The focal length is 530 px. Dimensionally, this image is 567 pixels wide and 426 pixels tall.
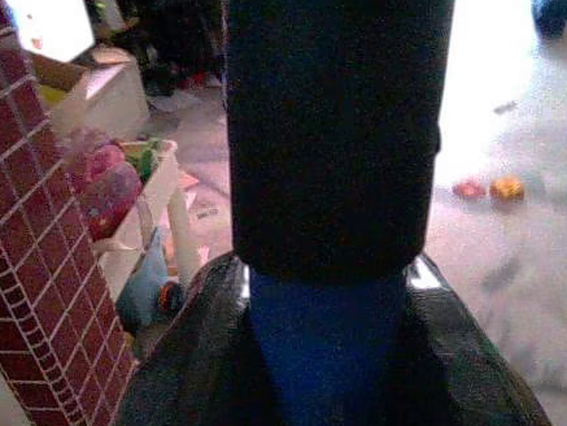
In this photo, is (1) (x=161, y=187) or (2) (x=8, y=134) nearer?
(2) (x=8, y=134)

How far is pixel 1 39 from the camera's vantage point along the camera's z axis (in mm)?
500

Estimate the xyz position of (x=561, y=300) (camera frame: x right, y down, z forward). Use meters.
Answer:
(0.617, 0.196, 1.194)

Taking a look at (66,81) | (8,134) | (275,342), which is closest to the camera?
(275,342)

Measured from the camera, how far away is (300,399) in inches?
2.61

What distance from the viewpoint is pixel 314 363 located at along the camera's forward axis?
2.47 inches

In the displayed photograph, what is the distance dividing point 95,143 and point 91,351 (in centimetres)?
38.0

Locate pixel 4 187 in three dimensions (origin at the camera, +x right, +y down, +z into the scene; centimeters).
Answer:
(-26.3, -2.4, 48.9)

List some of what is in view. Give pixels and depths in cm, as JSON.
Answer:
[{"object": "blue broomstick", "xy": [318, 374], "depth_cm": 6.4}]

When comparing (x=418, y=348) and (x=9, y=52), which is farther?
(x=9, y=52)

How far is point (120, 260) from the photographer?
86.4 cm

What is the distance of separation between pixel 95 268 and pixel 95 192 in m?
0.204

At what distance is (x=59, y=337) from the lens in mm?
575

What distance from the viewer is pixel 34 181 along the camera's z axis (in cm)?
54.2

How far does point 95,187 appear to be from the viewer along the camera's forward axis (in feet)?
2.777

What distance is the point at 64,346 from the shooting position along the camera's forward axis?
1.915 feet

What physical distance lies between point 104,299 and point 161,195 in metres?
0.374

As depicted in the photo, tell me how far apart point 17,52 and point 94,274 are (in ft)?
0.928
